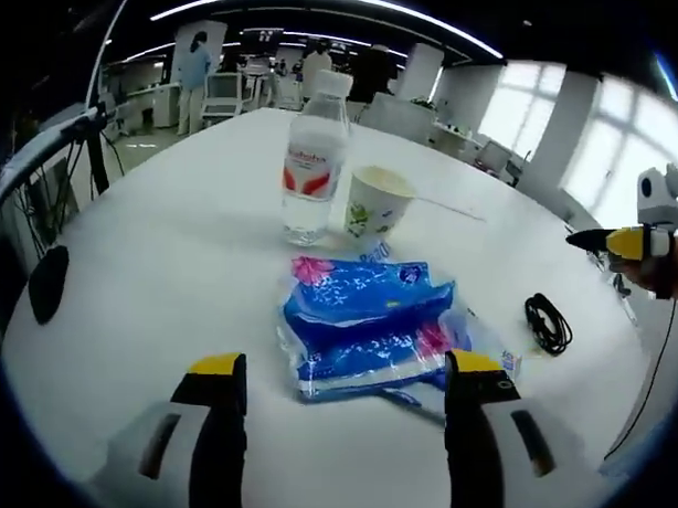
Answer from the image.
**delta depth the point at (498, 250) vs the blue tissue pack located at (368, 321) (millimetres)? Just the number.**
210

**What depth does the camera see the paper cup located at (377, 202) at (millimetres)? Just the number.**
221

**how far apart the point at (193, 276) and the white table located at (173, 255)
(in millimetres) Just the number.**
41

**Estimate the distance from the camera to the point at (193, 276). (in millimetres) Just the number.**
189

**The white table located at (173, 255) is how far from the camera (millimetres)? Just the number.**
198

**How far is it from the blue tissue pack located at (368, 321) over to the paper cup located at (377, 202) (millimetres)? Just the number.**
120

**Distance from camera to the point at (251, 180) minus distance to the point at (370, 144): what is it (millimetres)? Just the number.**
-319

